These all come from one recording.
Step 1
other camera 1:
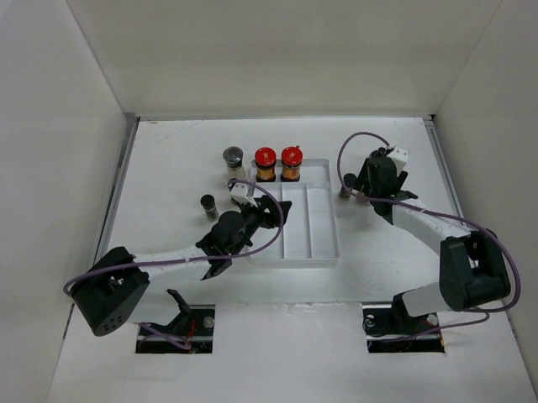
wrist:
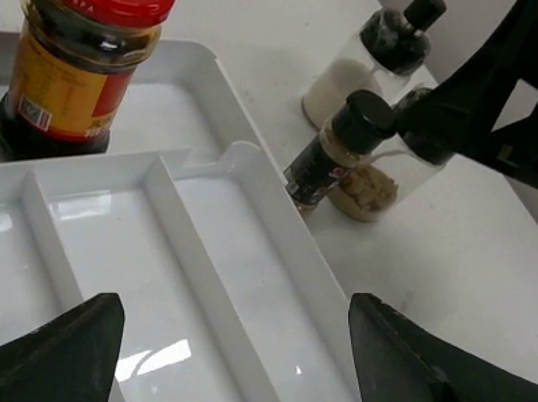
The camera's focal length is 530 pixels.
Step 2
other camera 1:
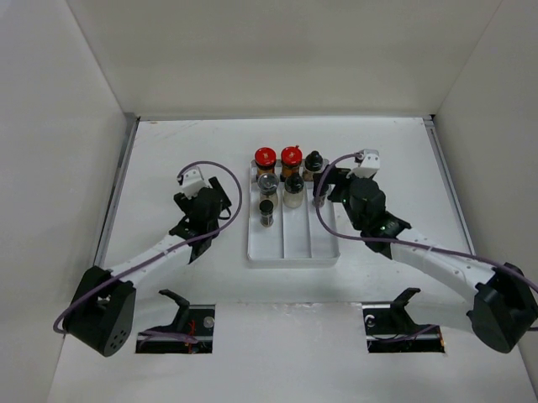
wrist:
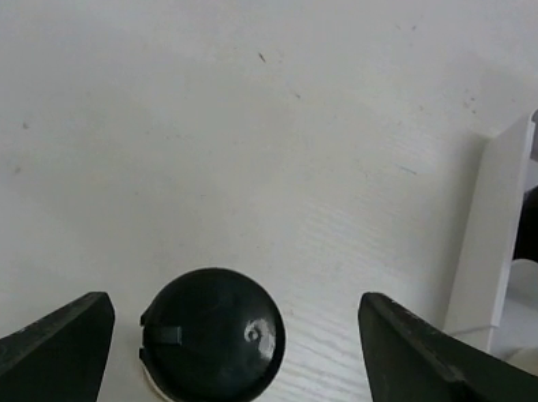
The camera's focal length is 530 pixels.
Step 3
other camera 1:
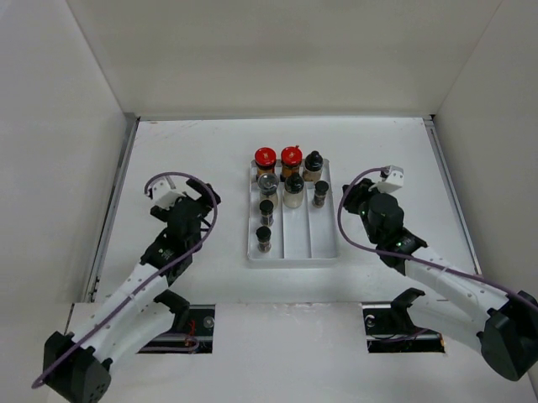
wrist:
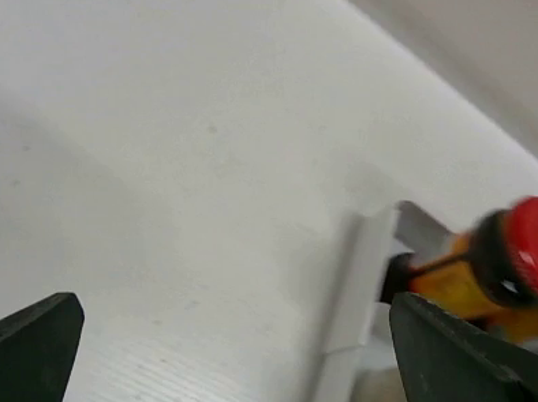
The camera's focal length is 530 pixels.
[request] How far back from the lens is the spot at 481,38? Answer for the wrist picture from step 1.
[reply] Approximately 0.731 m
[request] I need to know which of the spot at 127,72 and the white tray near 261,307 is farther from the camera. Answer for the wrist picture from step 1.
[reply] The white tray near 261,307
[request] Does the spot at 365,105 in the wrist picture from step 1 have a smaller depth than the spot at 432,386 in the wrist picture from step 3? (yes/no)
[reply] No
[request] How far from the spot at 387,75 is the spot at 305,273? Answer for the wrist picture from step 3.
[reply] Approximately 0.251 m
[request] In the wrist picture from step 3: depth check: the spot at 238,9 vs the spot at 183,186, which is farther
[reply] The spot at 238,9
